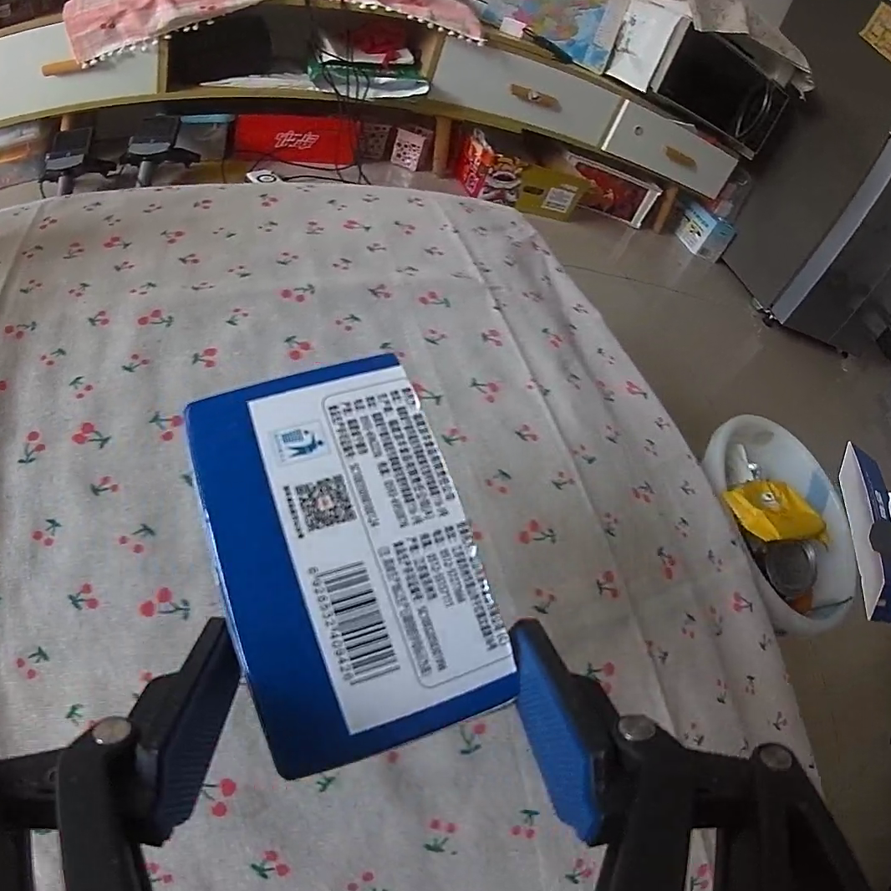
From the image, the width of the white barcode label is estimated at 4 centimeters.
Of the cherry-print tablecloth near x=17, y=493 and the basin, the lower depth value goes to the cherry-print tablecloth.
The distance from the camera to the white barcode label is 11 centimeters.
